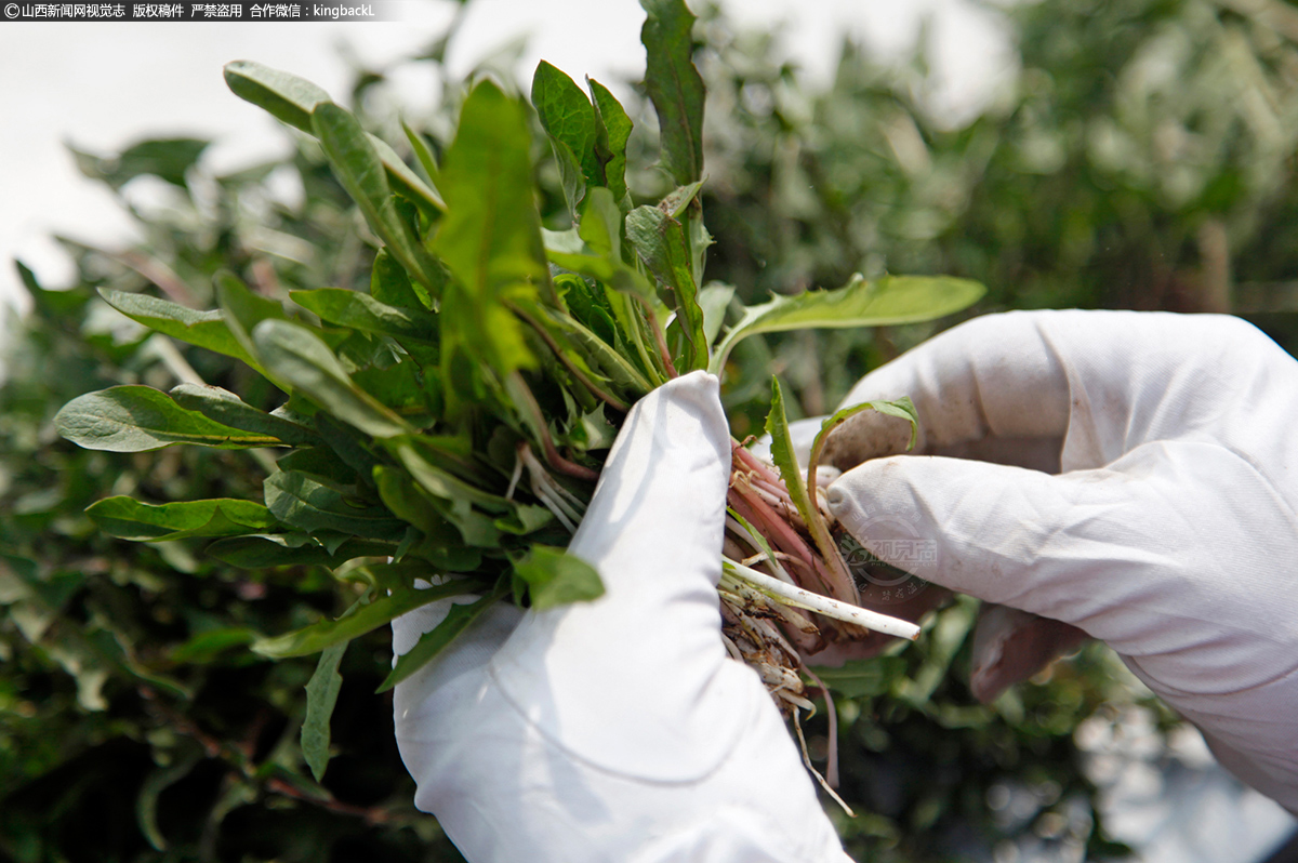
Q1. Find the distance between the white root at <820, 602> and the camera.
A1. 192 mm

Q2. What's the minimum gripper opening that fits around the green leaf at <491, 233>?
A2. 15 mm

Q3. How wide is the white root at <820, 602> from the gripper's point of view?
A3. 4 mm

Q4. distance from camera to the green leaf at <491, 233>?
A4. 134 mm

Q5. How far is the green leaf at <491, 233> away from the white root at <820, 602>?
A5. 107 mm

